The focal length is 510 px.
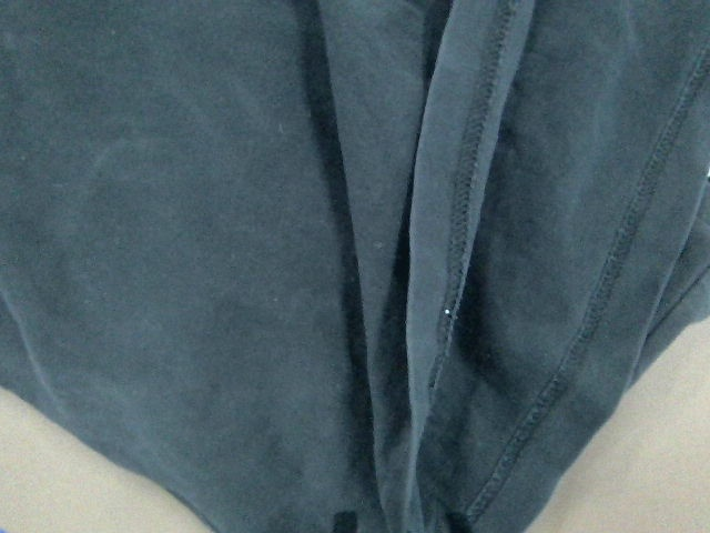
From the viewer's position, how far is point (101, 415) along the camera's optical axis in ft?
0.571

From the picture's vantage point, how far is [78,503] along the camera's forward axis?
0.604ft

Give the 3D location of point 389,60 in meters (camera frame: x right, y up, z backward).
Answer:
(0.011, 0.070, -0.175)

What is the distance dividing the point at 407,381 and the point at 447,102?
0.311 feet

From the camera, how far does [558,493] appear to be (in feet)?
0.612

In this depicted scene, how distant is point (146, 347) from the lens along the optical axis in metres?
0.171

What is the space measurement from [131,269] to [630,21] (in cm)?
19.6

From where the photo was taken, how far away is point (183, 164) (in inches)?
6.95

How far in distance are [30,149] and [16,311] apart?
56mm

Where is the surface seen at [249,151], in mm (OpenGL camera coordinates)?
(-37, 39, -177)

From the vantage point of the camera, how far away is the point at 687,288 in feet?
0.584

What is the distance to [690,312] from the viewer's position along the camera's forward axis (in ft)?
0.583

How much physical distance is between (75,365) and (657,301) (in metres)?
0.196

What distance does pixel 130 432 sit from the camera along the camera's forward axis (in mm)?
174

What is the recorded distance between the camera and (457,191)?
0.171 meters

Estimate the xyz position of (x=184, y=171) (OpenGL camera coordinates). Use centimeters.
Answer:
(-5.9, 3.2, -17.6)

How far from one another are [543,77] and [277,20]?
96 millimetres

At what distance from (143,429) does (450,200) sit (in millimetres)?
128
